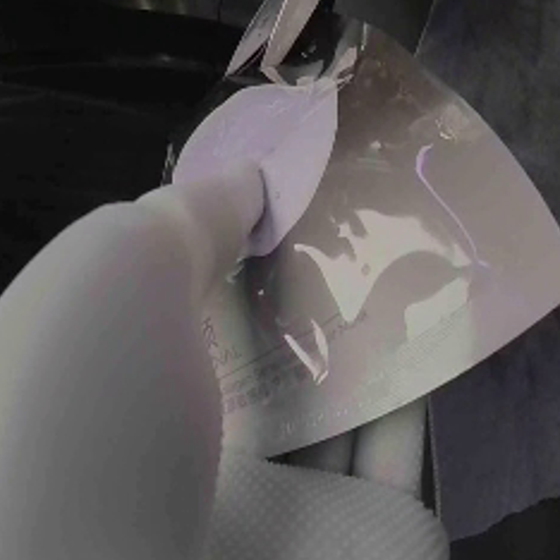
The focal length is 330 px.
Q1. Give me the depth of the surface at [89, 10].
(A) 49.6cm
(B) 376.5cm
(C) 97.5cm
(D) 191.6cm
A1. C

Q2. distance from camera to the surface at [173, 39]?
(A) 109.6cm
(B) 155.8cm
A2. A

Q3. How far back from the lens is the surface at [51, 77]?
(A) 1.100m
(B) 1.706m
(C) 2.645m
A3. A

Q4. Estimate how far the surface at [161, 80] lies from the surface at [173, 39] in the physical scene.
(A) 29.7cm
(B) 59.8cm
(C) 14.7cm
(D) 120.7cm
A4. C

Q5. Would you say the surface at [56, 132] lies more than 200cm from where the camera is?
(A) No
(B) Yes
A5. A

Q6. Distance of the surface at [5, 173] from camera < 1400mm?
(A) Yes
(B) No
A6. A

